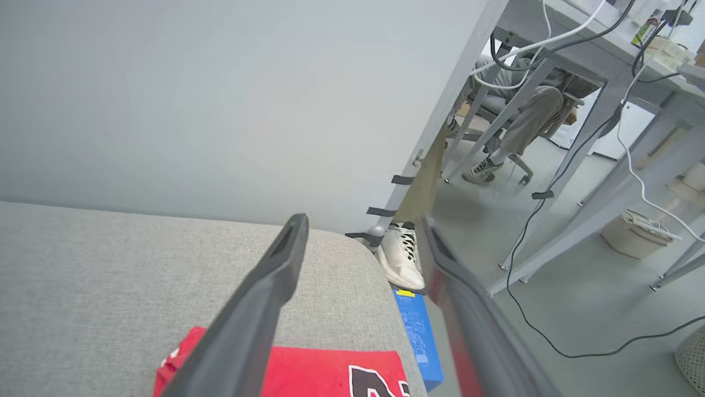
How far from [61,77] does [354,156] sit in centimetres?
45.7

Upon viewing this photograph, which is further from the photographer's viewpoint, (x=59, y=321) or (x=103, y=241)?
(x=103, y=241)

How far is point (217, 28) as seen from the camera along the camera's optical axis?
1.167 feet

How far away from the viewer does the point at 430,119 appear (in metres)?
0.487

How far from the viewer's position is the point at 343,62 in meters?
0.404

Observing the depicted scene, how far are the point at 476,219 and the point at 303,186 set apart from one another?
4.229 ft

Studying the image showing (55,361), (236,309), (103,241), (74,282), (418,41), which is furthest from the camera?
(418,41)

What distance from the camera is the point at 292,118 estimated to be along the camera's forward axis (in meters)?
0.451

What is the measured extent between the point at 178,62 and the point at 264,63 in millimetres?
118

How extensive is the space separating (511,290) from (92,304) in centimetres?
139.3

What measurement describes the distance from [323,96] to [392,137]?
148 millimetres

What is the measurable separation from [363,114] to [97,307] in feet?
1.356

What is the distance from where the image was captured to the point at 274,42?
0.376 m

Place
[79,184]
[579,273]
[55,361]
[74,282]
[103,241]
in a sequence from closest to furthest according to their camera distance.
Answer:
[55,361] < [74,282] < [103,241] < [79,184] < [579,273]

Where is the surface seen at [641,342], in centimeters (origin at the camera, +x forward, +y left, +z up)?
(110.7, -128.8, -64.4)

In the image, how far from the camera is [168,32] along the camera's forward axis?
351 mm

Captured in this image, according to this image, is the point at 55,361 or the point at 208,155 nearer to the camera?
the point at 55,361

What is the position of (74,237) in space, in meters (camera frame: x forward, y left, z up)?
(0.274, 0.291, -0.044)

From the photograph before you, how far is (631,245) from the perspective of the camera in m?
1.605

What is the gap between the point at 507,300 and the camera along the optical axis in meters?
1.142

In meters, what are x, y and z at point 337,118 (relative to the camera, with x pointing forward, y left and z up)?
(0.461, 0.022, 0.132)

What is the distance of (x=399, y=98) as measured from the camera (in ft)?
1.482

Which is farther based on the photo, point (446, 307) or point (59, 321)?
point (59, 321)
